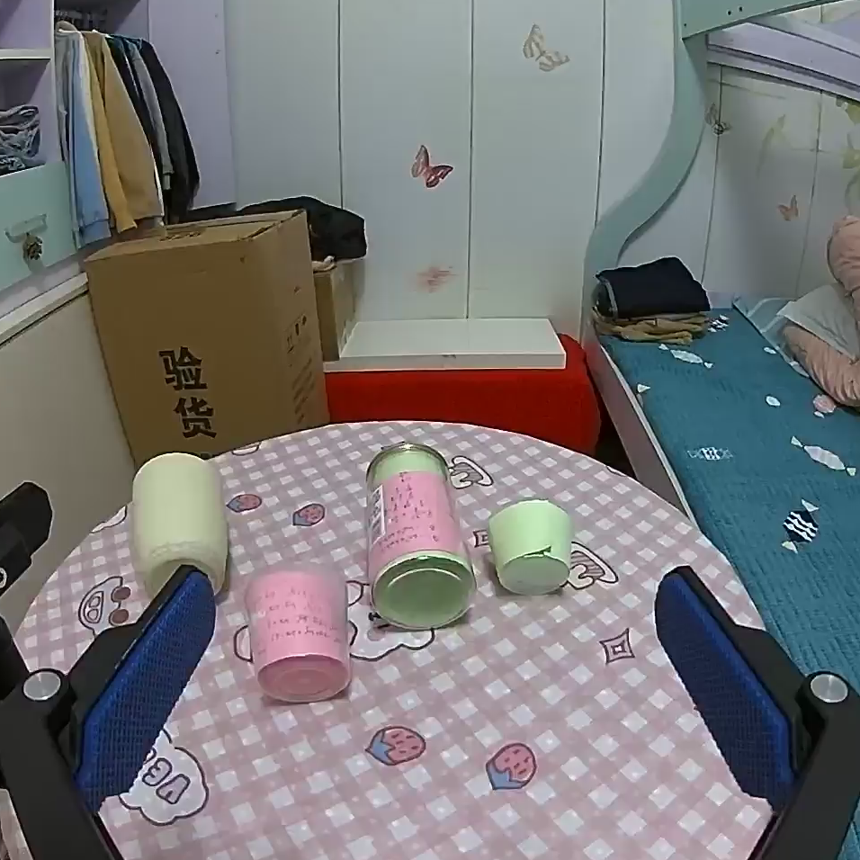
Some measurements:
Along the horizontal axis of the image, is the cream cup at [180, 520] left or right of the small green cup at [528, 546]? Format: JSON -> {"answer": "left"}
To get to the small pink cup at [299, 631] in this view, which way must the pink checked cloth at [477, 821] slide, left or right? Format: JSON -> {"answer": "left"}
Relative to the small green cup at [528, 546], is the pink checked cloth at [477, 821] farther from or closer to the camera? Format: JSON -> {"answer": "closer"}
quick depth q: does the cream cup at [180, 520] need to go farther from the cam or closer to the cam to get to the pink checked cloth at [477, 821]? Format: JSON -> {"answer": "closer"}
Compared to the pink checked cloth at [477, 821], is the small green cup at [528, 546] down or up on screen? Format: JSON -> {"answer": "up"}
